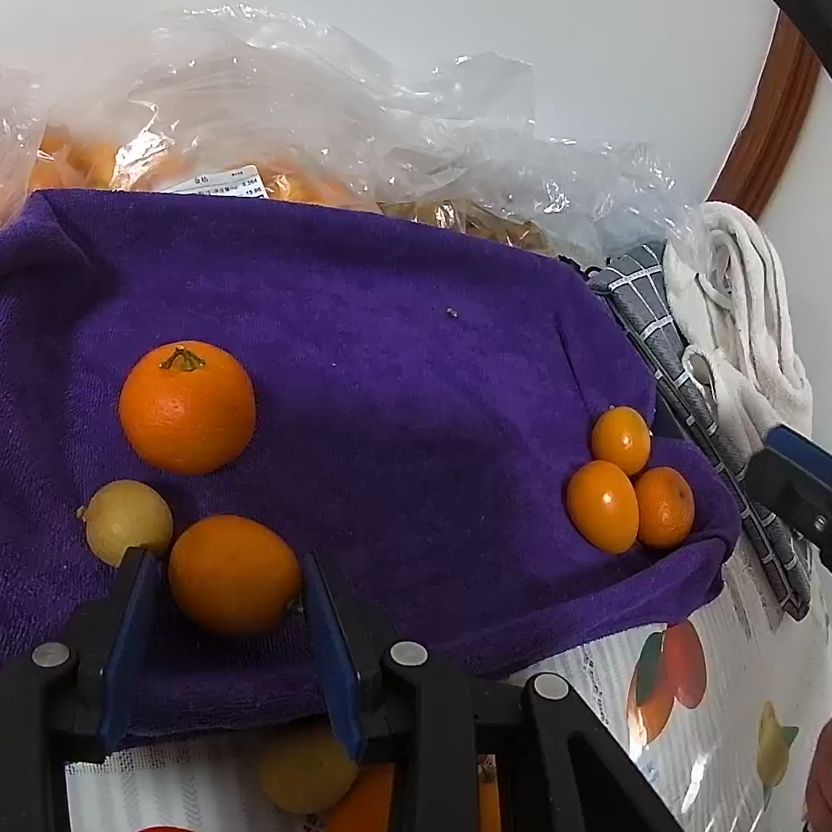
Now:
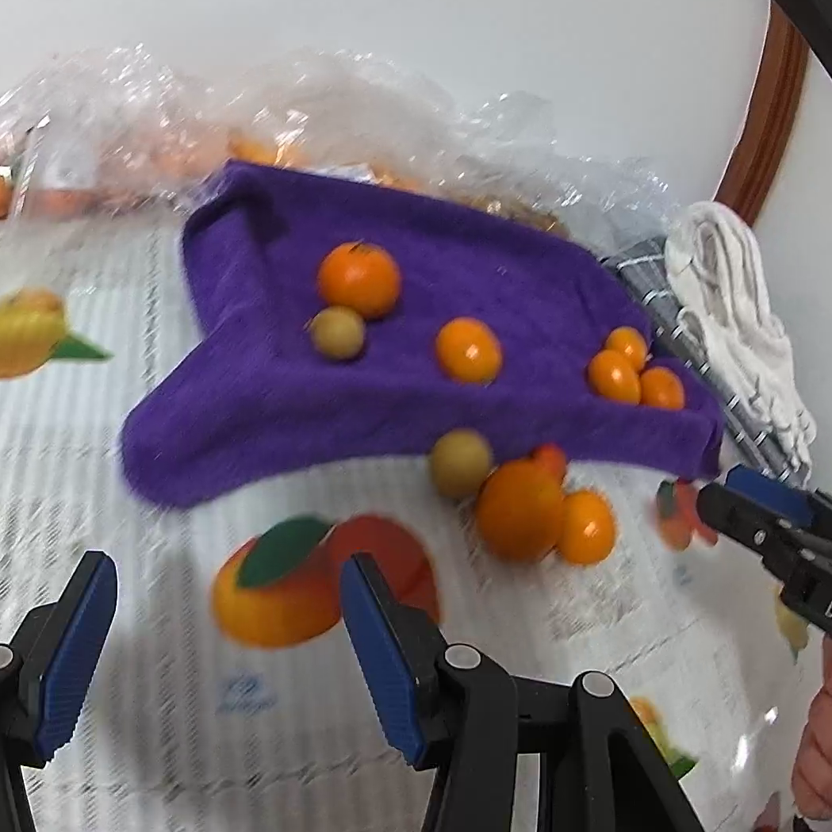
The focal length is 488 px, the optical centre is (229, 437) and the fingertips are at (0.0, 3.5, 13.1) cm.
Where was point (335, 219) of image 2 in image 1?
[196, 260]
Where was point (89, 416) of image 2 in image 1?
out of view
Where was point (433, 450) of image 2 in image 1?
[264, 758]
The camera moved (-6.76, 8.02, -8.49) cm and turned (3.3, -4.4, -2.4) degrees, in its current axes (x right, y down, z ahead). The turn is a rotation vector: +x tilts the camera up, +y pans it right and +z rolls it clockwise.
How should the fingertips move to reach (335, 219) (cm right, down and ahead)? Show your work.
Match in image 1: (196, 260)
Lens distortion: too large to triangulate
Depth by eye ≈ 30.8 cm
Right of the camera ≈ 7.3 cm
Down from the camera ≈ -15.1 cm
Offset = (right, down, depth) − fingertips = (7.3, -15.1, 30.8) − (0.0, 3.5, 13.1) = (7.3, -18.6, 17.7) cm
Between the fingers? no
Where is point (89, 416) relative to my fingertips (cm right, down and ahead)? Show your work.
Match in image 1: out of view, so can't triangulate
Depth by eye ≈ 19.0 cm
Right of the camera ≈ -5.6 cm
Down from the camera ≈ -0.9 cm
Offset = (right, down, depth) − fingertips = (-5.6, -0.9, 19.0) − (0.0, 3.5, 13.1) = (-5.6, -4.4, 5.9) cm
Between the fingers? no
